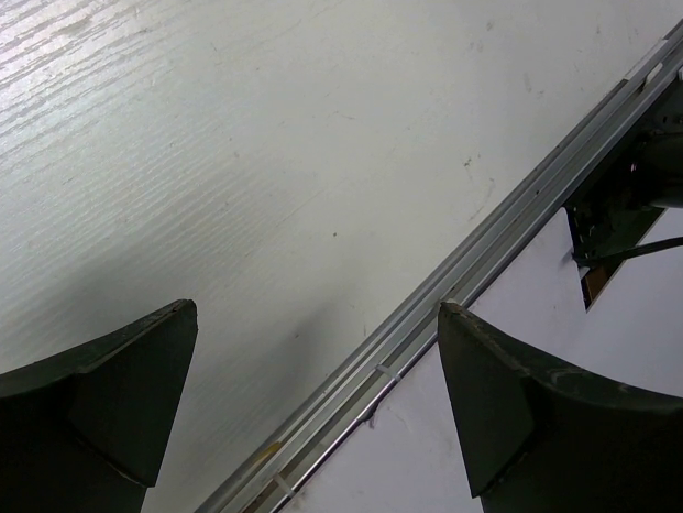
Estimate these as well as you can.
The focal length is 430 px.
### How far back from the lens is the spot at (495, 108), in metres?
0.29 m.

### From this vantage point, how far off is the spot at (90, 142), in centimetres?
Its depth is about 17 cm.

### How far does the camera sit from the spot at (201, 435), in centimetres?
The depth is 22 cm.

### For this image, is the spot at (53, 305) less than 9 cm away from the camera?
No.

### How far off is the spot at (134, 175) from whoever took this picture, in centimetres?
It's roughly 18 cm from the lens.

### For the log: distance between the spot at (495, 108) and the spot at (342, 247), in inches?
They're about 6 in apart.

